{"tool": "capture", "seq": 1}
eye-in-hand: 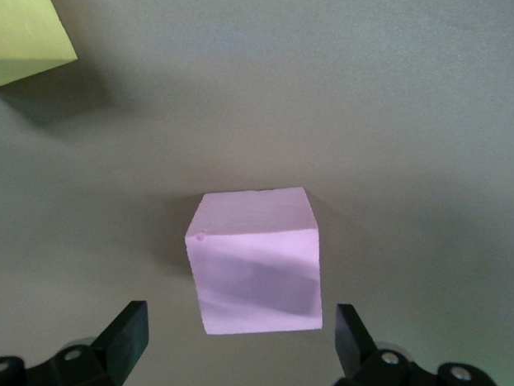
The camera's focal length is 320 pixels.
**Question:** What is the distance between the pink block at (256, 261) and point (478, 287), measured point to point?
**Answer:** 179 millimeters.

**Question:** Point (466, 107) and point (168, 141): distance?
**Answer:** 174 millimeters.

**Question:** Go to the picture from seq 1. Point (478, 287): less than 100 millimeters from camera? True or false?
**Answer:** False.

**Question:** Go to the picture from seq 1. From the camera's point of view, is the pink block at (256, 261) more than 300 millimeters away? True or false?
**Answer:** False.

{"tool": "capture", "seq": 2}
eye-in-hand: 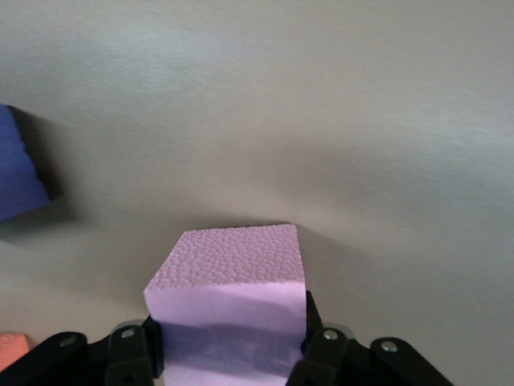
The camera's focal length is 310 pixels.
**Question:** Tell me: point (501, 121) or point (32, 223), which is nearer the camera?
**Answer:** Point (501, 121).

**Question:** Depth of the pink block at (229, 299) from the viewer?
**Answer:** 115 millimeters.

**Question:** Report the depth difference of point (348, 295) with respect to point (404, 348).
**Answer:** 74 millimeters.

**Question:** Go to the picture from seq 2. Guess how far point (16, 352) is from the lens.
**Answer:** 201 millimeters.

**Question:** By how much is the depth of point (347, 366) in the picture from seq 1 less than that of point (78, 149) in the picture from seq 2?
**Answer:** 46 millimeters.

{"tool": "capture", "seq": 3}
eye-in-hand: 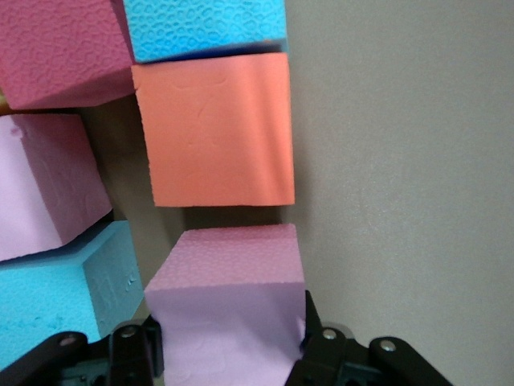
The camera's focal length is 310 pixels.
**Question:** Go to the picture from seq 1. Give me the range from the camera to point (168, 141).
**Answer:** 193 millimeters.

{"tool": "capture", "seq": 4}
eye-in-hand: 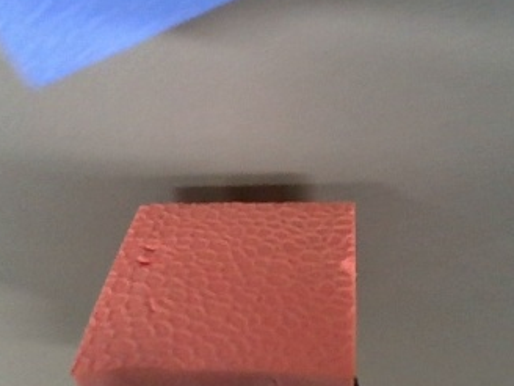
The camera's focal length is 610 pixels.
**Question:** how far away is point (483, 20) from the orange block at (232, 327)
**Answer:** 103 millimeters.

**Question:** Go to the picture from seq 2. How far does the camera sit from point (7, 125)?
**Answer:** 165 millimeters.

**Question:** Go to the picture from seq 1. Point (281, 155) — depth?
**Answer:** 193 millimeters.

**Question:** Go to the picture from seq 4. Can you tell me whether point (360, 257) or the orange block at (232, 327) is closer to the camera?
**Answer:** The orange block at (232, 327).

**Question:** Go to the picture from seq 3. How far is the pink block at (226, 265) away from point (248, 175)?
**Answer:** 38 millimeters.

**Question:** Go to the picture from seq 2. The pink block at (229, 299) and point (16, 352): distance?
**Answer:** 181 millimeters.

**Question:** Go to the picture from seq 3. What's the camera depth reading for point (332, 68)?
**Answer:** 167 millimeters.

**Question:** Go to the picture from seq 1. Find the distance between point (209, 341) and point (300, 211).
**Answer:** 150 millimeters.

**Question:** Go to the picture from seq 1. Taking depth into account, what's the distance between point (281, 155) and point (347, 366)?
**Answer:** 116 millimeters.

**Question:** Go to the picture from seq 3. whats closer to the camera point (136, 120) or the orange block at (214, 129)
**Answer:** The orange block at (214, 129).

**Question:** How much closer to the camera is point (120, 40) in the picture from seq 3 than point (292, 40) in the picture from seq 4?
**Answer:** 43 millimeters.

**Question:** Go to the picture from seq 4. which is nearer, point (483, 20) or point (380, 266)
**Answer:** Point (483, 20).

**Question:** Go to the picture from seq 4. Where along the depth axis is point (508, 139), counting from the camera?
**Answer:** 175 millimeters.

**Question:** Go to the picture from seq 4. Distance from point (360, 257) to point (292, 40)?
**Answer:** 76 millimeters.

